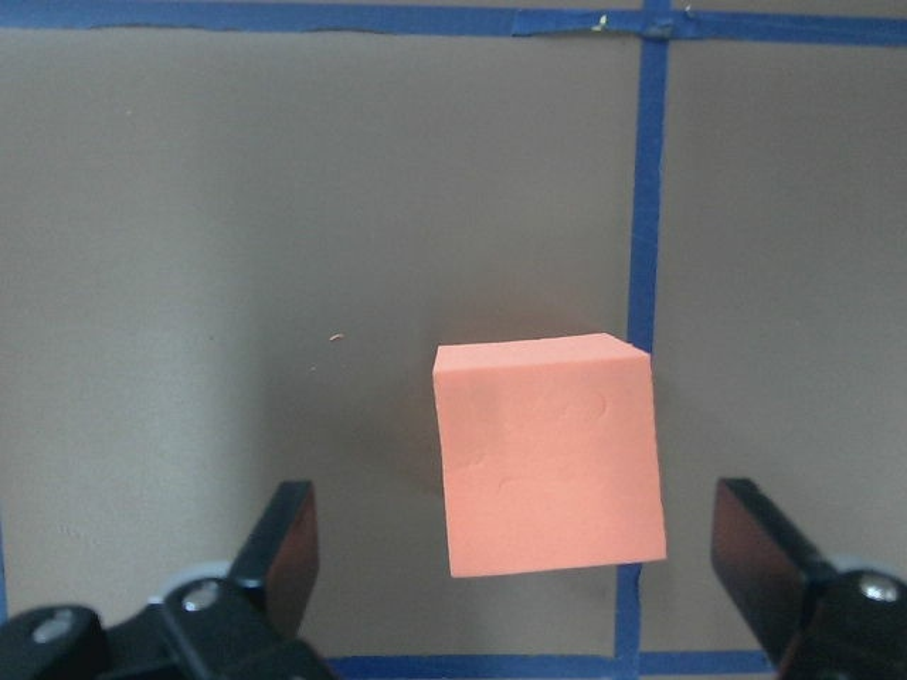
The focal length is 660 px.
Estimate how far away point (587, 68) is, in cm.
23.8
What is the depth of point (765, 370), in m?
0.245
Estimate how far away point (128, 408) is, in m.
0.237
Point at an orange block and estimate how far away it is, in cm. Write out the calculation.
Location: (546, 421)
Opposite edges: (442, 462), (655, 444)
Span in pixels = √((655 - 442)² + (462 - 444)²) = 214 px
Real span ≈ 5.8 cm
Depth = focal length × real span / span in pixels = 660 × 5.8 / 214 = 17.9 cm
